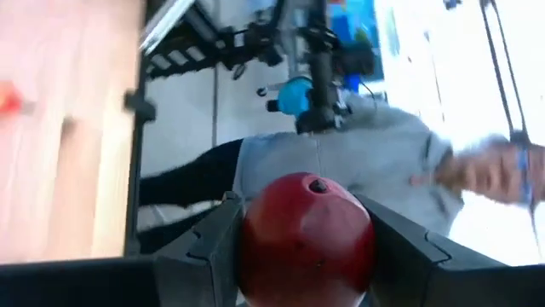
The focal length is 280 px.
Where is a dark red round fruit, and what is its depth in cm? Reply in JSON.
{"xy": [306, 234], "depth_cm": 7.3}
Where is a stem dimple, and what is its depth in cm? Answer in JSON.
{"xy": [317, 184], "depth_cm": 8.3}
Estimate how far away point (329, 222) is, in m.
0.075
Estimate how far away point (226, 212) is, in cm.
8.8
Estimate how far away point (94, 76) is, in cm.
29.2
